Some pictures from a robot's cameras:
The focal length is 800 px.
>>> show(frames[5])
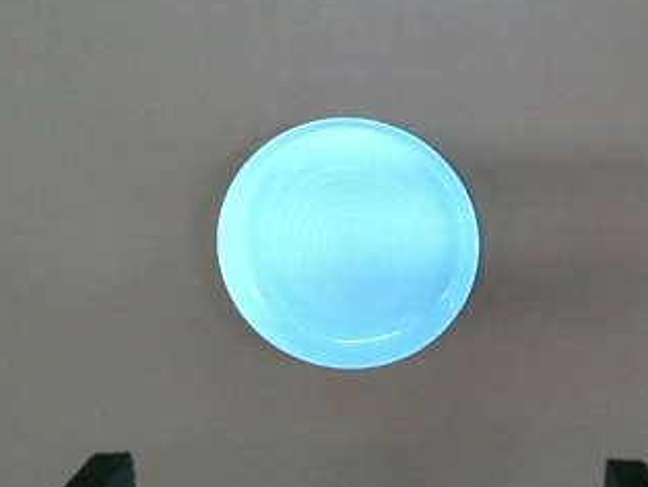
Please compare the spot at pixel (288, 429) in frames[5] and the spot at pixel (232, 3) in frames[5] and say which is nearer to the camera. spot at pixel (232, 3) in frames[5]
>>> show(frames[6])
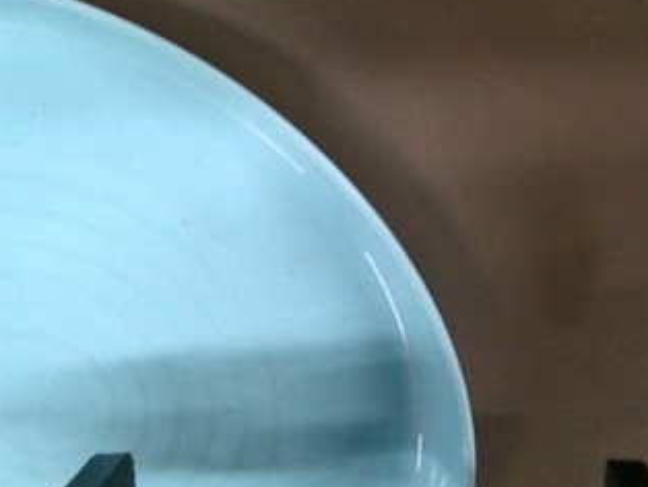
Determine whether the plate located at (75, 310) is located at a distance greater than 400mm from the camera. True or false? false
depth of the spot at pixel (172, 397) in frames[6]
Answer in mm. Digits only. 173
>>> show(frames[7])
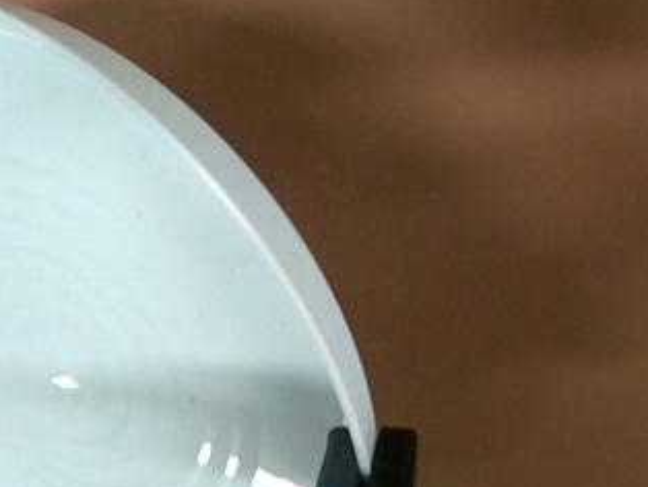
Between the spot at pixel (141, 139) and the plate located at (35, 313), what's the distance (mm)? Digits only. 59
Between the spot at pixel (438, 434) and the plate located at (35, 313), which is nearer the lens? plate located at (35, 313)
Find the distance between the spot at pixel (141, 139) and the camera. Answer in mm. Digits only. 162
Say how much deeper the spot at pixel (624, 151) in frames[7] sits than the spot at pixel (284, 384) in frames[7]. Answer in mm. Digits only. 33
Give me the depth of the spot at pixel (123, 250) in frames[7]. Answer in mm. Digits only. 177
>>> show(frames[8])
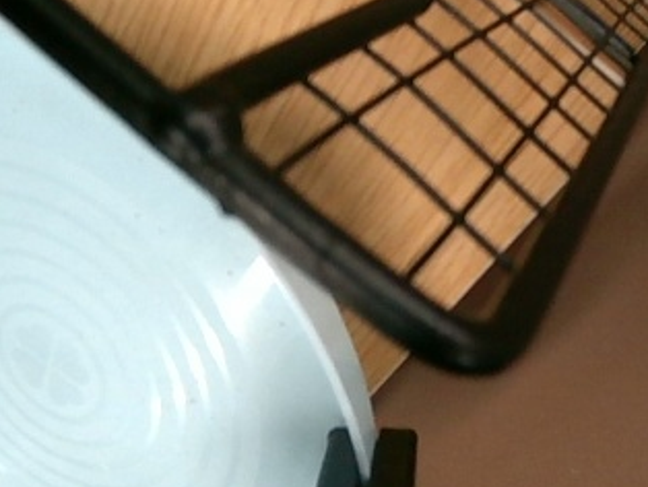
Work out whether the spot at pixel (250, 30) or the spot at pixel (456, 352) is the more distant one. spot at pixel (250, 30)
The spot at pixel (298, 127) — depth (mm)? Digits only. 167
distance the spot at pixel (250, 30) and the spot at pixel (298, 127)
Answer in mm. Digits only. 22
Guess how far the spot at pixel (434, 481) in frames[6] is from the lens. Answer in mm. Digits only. 166
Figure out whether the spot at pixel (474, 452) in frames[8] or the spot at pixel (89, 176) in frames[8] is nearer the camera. spot at pixel (89, 176) in frames[8]
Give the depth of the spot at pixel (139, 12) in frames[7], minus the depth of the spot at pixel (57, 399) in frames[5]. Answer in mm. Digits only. -424
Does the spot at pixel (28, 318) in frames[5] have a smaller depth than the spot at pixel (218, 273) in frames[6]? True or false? false
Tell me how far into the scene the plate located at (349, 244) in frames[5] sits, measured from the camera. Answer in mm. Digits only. 585
